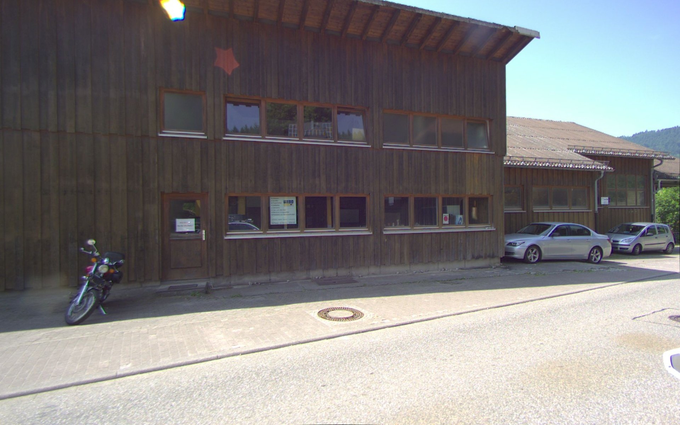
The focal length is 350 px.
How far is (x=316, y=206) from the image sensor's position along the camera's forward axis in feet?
47.0

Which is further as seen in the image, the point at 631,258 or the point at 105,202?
the point at 631,258

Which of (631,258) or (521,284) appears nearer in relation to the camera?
(521,284)

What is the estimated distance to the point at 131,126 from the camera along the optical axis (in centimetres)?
804

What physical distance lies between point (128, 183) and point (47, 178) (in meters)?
1.50

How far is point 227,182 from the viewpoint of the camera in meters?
8.78

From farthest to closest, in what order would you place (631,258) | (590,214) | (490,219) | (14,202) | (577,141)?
(577,141) → (590,214) → (631,258) → (490,219) → (14,202)

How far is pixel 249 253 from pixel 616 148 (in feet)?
70.7

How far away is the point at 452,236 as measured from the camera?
1102cm

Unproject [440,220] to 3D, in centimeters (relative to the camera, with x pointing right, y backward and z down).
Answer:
(326, -1159, 19)

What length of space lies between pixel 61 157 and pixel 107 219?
1550 millimetres

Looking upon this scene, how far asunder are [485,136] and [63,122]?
1153 cm

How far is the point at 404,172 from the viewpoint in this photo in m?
10.4

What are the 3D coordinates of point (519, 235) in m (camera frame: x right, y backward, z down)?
(6.23, -12.32, 0.69)

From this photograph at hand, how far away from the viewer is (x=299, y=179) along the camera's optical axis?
9351 millimetres

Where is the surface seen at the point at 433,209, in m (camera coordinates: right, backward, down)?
(2.85, -10.90, -0.16)

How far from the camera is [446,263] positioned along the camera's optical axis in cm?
1105

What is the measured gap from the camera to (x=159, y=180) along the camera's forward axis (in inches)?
324

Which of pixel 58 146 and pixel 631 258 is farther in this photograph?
pixel 631 258

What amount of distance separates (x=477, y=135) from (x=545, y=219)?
4293 millimetres

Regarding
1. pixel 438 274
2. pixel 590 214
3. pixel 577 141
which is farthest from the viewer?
pixel 577 141

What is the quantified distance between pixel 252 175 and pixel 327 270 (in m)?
3.21

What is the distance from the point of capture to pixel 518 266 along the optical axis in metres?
11.0
